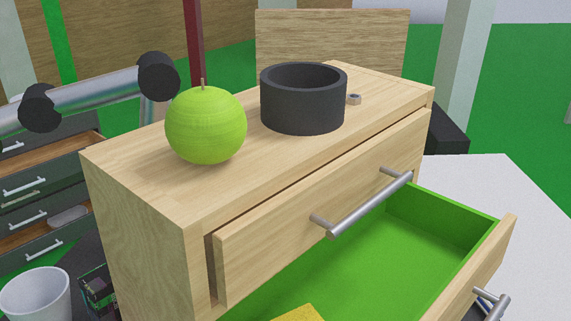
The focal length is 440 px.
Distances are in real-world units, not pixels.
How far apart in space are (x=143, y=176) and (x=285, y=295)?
0.231 meters

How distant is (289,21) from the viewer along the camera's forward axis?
1.970 metres

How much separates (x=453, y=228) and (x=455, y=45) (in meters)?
2.108

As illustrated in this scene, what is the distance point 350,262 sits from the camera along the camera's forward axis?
560 mm

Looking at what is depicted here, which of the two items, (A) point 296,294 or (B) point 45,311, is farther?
(B) point 45,311

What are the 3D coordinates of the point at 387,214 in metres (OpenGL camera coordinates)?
(0.150, -0.080, -0.645)

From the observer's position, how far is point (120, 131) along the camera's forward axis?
2611 mm

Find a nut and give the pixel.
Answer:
[354, 99]

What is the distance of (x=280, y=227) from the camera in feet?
1.275

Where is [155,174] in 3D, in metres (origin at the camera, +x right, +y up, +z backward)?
(-0.112, -0.012, -0.378)

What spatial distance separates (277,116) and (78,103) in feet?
1.046

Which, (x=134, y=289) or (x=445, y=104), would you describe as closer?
(x=134, y=289)

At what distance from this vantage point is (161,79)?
575 millimetres

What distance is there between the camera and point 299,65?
49.1cm

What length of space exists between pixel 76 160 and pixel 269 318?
1.363 meters

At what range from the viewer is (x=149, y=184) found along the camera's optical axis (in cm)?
36.4

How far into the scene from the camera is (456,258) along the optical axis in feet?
1.859

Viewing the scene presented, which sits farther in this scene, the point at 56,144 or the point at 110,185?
the point at 56,144
